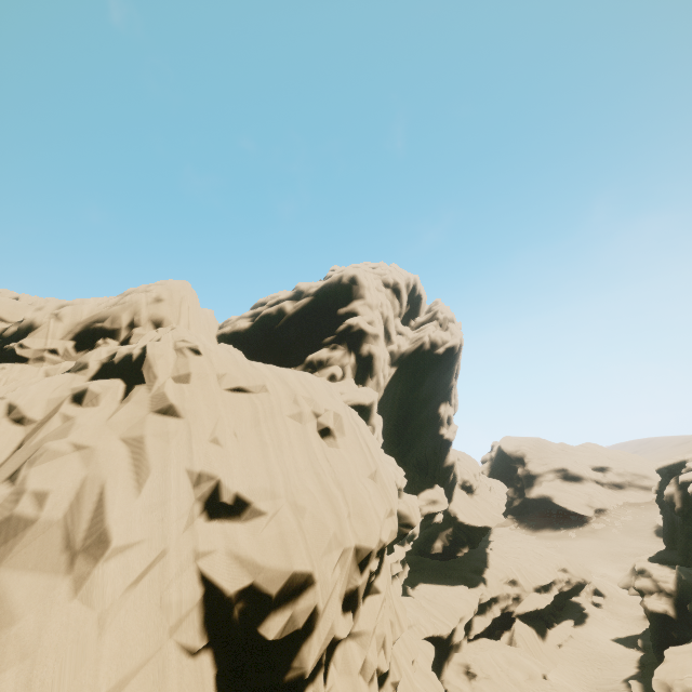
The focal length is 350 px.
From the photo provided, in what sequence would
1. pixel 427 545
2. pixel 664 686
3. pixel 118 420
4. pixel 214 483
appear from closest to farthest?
pixel 214 483 < pixel 118 420 < pixel 664 686 < pixel 427 545

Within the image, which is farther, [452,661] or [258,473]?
[452,661]

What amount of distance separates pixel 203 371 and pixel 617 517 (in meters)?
98.3

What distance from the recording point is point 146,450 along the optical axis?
9.86 m

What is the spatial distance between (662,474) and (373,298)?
43.2m

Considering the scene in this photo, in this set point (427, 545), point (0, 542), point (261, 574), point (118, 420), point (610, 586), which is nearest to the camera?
point (0, 542)

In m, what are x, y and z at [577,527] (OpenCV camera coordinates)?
(51.45, 40.17, 76.75)

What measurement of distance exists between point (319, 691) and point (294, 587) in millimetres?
2917

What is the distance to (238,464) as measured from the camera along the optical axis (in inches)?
448

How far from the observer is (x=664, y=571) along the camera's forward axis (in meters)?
34.8

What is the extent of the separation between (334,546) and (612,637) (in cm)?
5230

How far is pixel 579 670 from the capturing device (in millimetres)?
36062

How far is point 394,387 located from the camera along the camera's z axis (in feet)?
125

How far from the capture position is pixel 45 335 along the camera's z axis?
20.5 meters

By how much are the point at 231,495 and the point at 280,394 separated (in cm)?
502

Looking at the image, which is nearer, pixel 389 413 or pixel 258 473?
pixel 258 473

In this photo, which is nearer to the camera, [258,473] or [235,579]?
[235,579]

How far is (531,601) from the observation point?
41.3 m

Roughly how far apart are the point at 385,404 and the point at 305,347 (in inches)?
448

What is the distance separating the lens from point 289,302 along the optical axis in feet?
112

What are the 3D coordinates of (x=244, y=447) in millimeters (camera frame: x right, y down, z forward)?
(-3529, 3529, 12078)

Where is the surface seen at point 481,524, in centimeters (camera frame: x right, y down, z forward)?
(1746, 2303, 4453)

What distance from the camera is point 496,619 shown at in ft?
136
